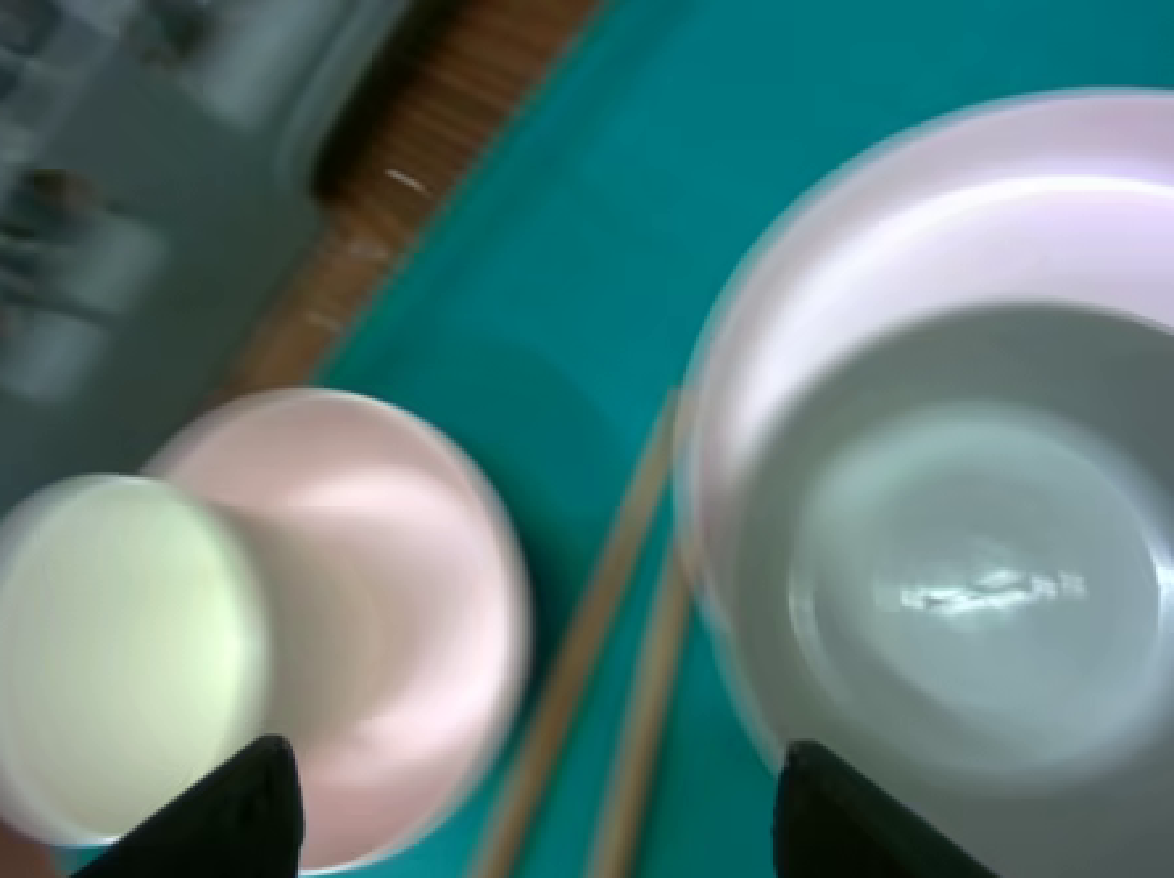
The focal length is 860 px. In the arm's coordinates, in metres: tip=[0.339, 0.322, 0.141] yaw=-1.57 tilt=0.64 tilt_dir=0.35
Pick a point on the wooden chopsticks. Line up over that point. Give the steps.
Wooden chopsticks: pixel (639, 710)
Spot straight below the gripper: (665, 684)
Error right in the image ≈ -0.007 m
Error up in the image ≈ -0.007 m
Image right, in the arm's axes = (cos(yaw), sin(yaw)) = (cos(-1.57), sin(-1.57)) = (0.001, -1.000)
Image up, in the arm's axes = (-sin(yaw), cos(yaw)) = (1.000, 0.001)
Move = error right * image right + error up * image up = -0.007 * (0.001, -1.000) + (-0.007) * (1.000, 0.001) = (-0.007, 0.007) m
New position = tip + move = (0.339, 0.322) + (-0.007, 0.007) = (0.332, 0.329) m
Length of the move = sqrt((-0.007)^2 + 0.007^2) = 0.010 m
Lined up before moving (within 0.02 m)? 0.010 < 0.02, so yes
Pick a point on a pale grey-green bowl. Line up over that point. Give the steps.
Pale grey-green bowl: pixel (1043, 581)
Spot straight below the gripper: (665, 684)
Error right in the image ≈ 0.093 m
Error up in the image ≈ 0.027 m
Image right, in the arm's axes = (cos(yaw), sin(yaw)) = (cos(-1.57), sin(-1.57)) = (0.001, -1.000)
Image up, in the arm's axes = (-sin(yaw), cos(yaw)) = (1.000, 0.001)
Move = error right * image right + error up * image up = 0.093 * (0.001, -1.000) + 0.027 * (1.000, 0.001) = (0.027, -0.093) m
New position = tip + move = (0.339, 0.322) + (0.027, -0.093) = (0.366, 0.229) m
Length of the move = sqrt(0.027^2 + (-0.093)^2) = 0.097 m
Lined up before moving (within 0.02 m)? 0.097 >= 0.02, so no
